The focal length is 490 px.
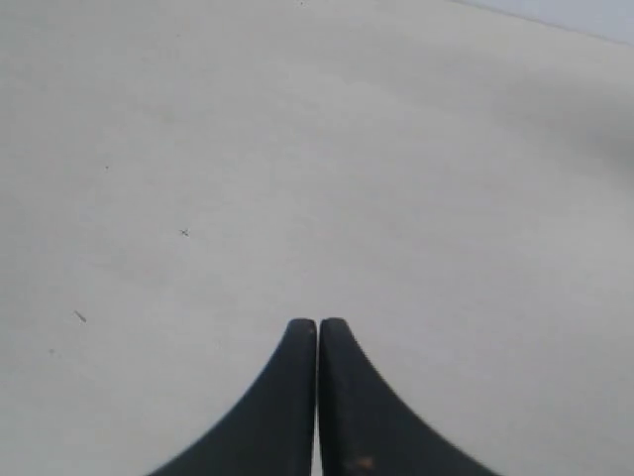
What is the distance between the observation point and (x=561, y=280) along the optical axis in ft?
1.352

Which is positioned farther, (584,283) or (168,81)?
(168,81)

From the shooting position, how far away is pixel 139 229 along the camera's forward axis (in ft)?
1.444

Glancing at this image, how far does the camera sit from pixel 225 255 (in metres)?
0.426

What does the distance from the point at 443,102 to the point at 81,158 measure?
0.365 m

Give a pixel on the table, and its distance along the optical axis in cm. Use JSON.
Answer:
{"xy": [296, 148], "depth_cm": 48.1}

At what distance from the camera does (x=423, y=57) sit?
1.760ft

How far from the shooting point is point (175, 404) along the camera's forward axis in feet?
1.210

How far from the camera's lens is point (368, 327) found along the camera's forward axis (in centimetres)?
39.4

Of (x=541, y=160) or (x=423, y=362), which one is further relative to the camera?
(x=541, y=160)

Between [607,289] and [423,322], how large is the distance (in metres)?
0.157

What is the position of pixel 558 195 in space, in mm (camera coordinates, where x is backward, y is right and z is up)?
(-451, 223, 21)

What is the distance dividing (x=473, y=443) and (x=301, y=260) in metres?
0.190

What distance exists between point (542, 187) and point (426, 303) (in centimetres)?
16.3

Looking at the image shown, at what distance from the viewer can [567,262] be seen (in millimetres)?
419

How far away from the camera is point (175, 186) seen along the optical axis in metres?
0.461

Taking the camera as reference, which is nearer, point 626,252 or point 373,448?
point 373,448

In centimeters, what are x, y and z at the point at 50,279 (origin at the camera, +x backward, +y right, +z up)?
(-41.9, -22.5, -5.1)
